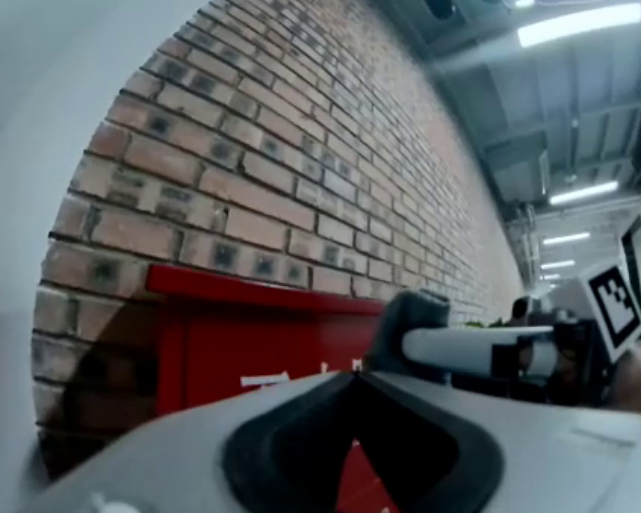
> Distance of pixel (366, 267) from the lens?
23.1 in
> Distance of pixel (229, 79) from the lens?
15.4 in
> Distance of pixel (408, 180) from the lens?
33.1 in
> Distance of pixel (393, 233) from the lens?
27.5 in
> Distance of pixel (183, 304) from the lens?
5.6 in
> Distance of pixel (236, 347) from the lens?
6.2 in
